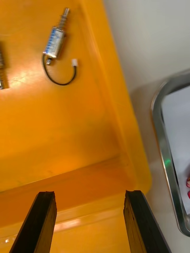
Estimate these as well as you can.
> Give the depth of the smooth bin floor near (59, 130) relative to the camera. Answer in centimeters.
21.3 centimeters or so.
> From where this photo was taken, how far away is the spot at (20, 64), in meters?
Roughly 0.186 meters from the viewpoint.
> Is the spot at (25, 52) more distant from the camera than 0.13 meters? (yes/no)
Yes.
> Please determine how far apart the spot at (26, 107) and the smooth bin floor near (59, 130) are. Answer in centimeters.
About 5.2 centimeters, straight-line.
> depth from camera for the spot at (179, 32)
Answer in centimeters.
Roughly 18.1 centimeters from the viewpoint.
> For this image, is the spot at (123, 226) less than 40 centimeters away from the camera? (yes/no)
Yes.
